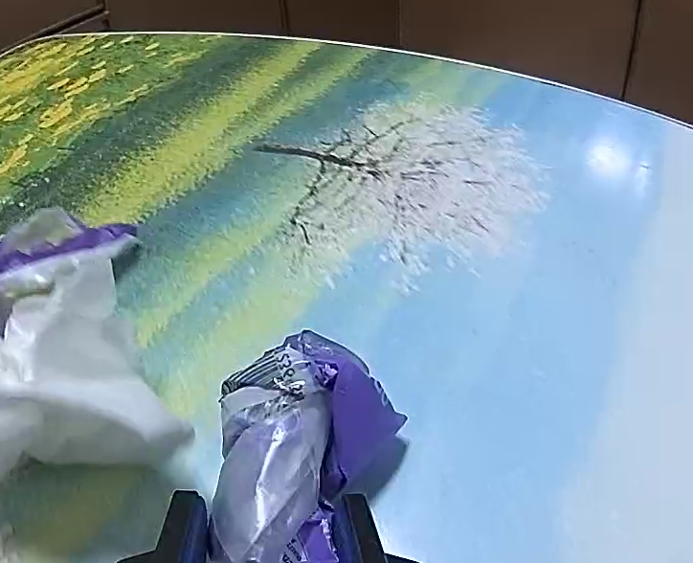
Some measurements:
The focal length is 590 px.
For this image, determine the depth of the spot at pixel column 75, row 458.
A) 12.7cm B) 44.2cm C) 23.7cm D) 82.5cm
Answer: A
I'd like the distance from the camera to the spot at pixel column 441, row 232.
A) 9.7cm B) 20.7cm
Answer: B
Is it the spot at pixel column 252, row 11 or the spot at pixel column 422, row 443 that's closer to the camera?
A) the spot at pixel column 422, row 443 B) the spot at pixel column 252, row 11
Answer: A
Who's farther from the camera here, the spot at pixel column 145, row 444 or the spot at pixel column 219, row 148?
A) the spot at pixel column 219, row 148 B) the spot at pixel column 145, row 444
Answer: A
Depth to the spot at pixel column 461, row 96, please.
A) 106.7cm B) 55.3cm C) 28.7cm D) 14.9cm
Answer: C
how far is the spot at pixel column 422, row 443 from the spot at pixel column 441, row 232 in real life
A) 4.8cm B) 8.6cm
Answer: B
